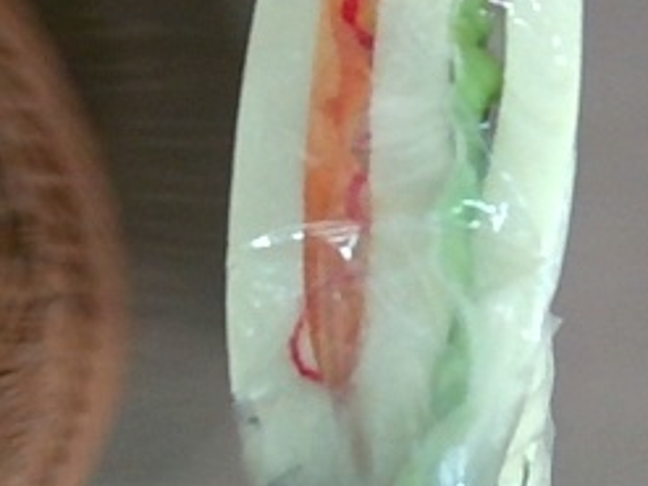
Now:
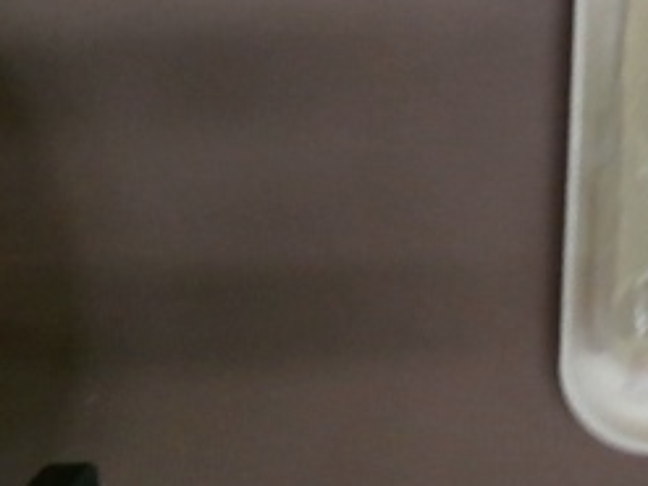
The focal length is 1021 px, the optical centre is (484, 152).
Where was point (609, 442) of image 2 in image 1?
out of view
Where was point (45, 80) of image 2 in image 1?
hidden
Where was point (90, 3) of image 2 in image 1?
out of view
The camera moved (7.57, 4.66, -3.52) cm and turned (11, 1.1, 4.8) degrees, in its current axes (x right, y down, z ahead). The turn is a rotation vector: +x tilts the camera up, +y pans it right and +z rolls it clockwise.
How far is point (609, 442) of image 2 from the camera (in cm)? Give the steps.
Same point in image 1: out of view, so can't triangulate
Depth ~ 36.4 cm
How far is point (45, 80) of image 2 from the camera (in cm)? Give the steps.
Same point in image 1: hidden, so can't triangulate
Depth ~ 33.1 cm
